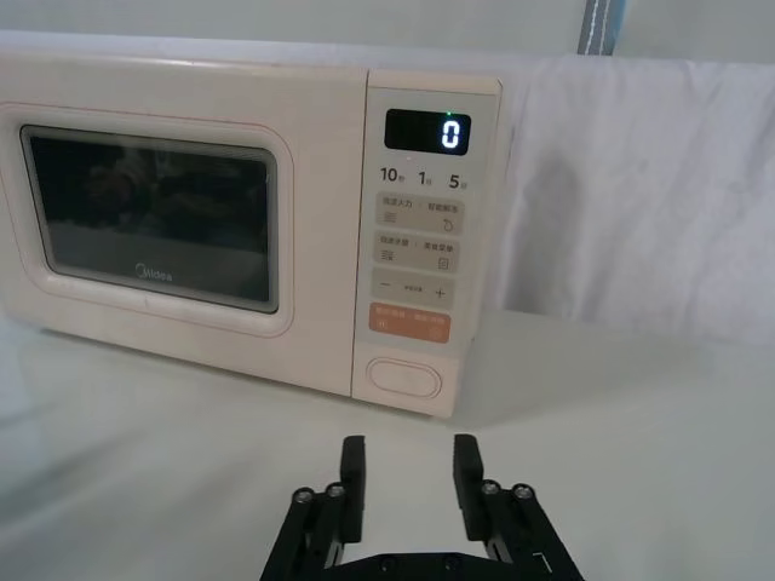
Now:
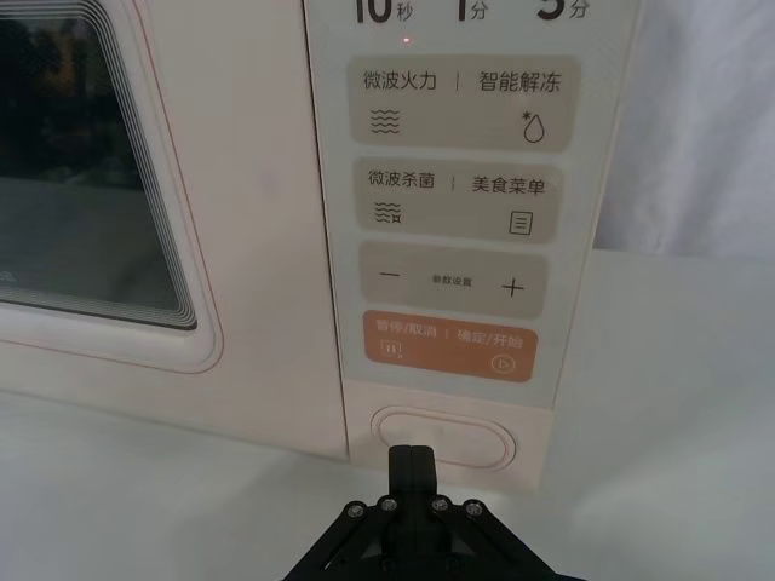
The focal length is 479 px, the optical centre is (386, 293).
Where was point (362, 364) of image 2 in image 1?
[366, 332]
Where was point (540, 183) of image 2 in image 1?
[451, 247]
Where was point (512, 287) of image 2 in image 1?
[440, 293]
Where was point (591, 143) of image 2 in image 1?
[470, 233]
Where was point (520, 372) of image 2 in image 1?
[443, 337]
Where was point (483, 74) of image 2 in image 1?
[429, 203]
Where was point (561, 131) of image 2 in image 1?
[458, 227]
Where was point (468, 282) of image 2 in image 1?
[420, 290]
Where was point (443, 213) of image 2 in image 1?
[411, 257]
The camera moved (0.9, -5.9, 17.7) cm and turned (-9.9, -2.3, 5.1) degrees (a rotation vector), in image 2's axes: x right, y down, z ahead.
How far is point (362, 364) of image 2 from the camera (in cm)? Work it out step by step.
In image 1: (366, 332)
Lens distortion: small
Without the rotation = (366, 332) rotated by (9.9, 2.3, -5.1) degrees = (385, 250)
Disparity in y = 250 − 364 = -114 px
Pixels from centre = 250 − 293 = -43 px
Depth = (focal length × move down − pixels from centre × move ahead) ÷ disparity = (479 × (-5.9) − (-43) × 17.7) ÷ (-114) = (-2826.1 − (-761.1)) ÷ (-114) = -2065 ÷ (-114) = 18.1 cm
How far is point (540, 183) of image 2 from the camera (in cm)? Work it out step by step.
In image 1: (451, 247)
Lens distortion: small
Without the rotation = (451, 247) rotated by (9.9, 2.3, -5.1) degrees = (465, 154)
Disparity in x = 465 − 540 = -75 px
Pixels from centre = 465 − 386 = 79 px
Depth = (focal length × move right − pixels from centre × move ahead) ÷ disparity = (479 × 0.9 − 79 × 17.7) ÷ (-75) = (431.1 − 1398.3) ÷ (-75) = -967.2 ÷ (-75) = 12.9 cm
